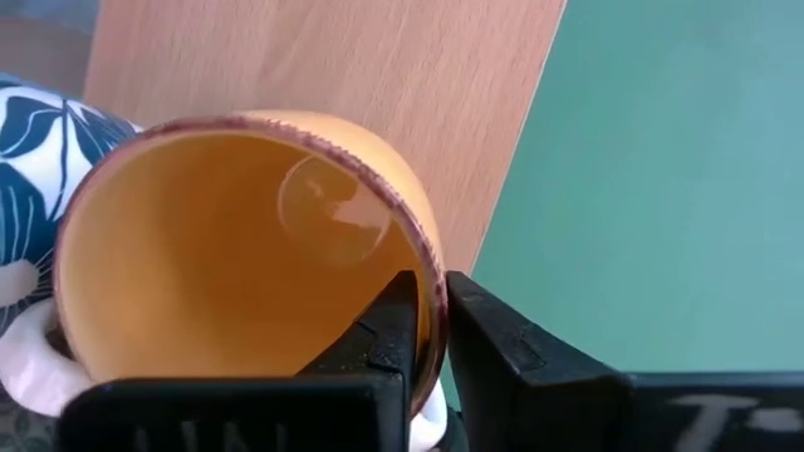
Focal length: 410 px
The along-axis distance from the fingertips to the wooden board near (420,68) works out to 10.3 centimeters.
You point straight at the blue-leaf-patterned white mug near (59,136) after moving 9.9 centimeters to the left and 4.1 centimeters up.
Before approaching the wooden board near (420,68), the arm must first move 0.1 centimeters to the left and 5.8 centimeters up.
